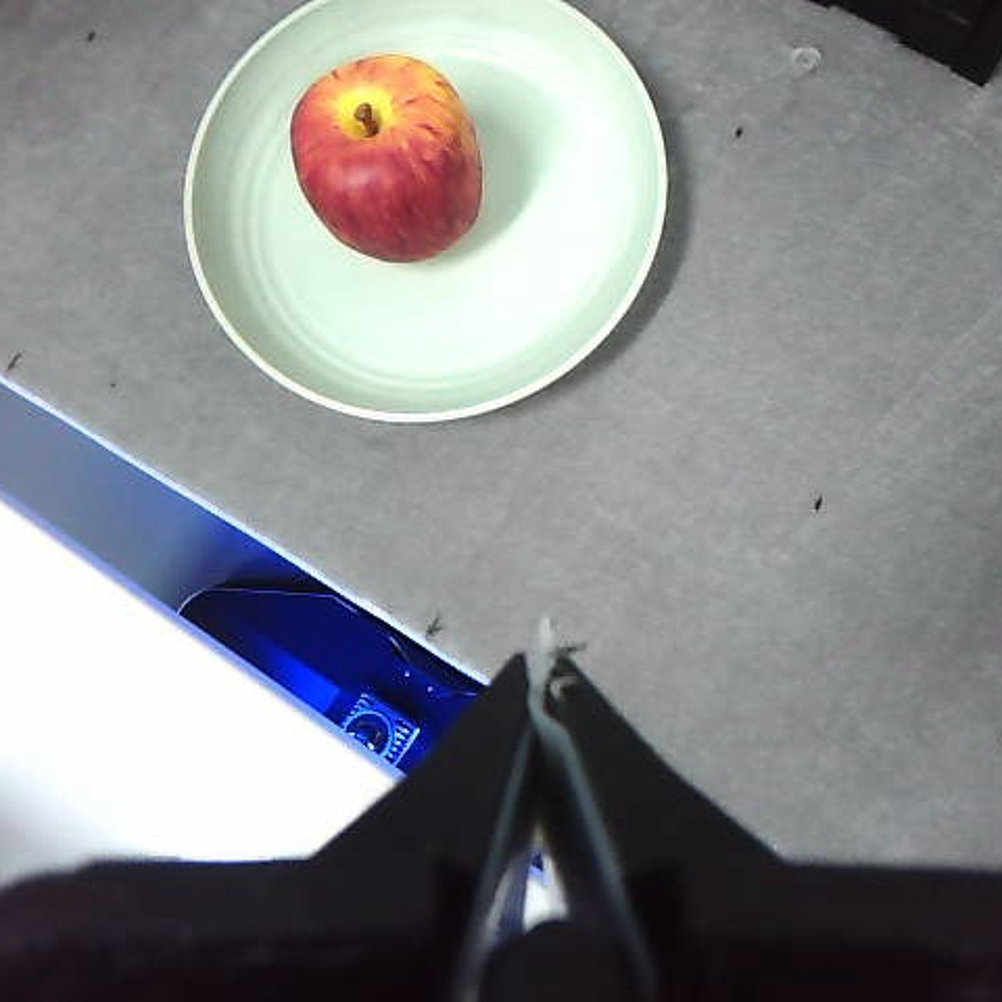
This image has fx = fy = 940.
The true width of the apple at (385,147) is 6.7 centimeters.
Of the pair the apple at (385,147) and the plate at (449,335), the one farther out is the plate.
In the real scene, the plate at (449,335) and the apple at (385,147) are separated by 8.2 centimeters, point to point.
